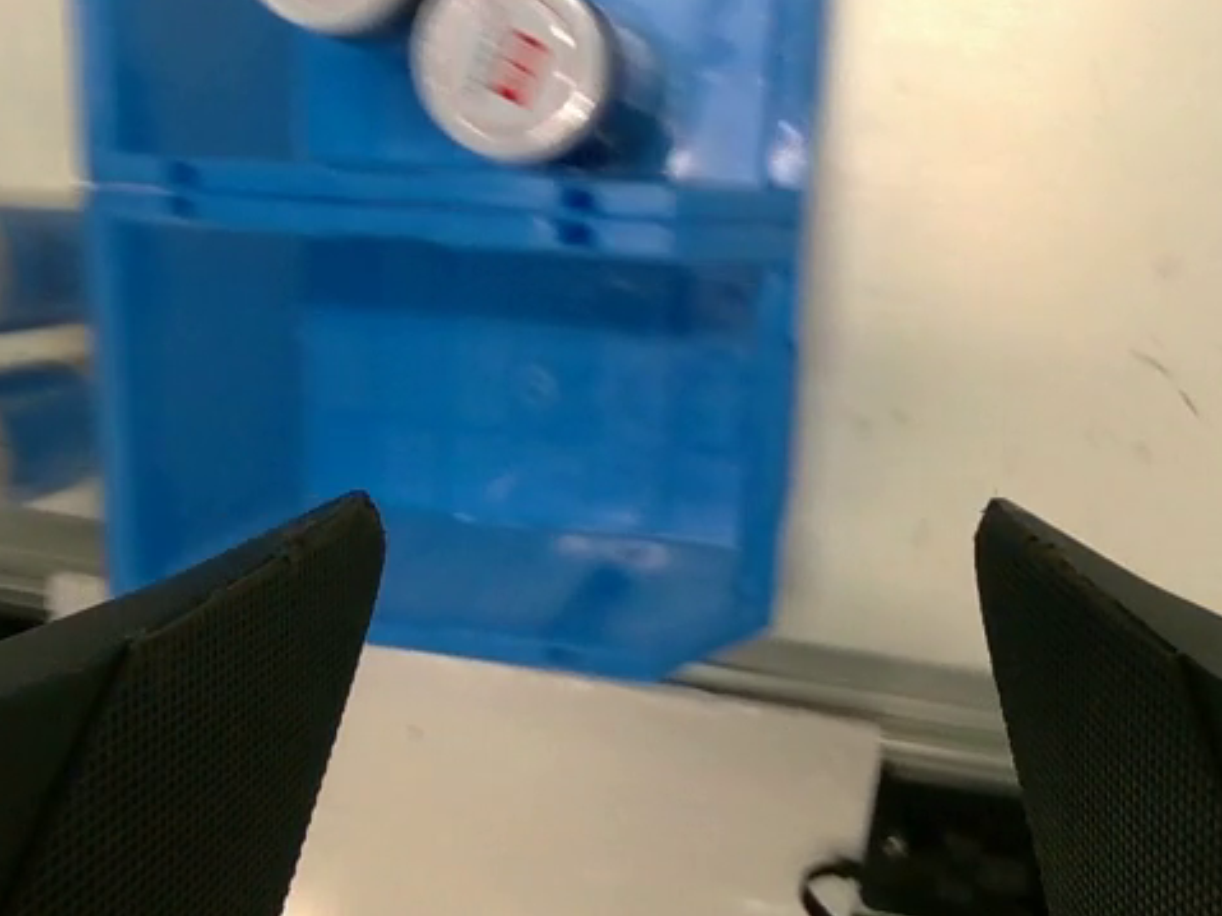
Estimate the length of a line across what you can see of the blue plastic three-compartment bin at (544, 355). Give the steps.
Real span: about 23.9 cm
Opposite edges: (90, 230), (799, 230)
Span in the image = 799 - 90 = 709 px
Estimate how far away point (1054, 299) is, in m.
0.397
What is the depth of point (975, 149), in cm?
39.1
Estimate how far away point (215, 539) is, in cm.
39.6
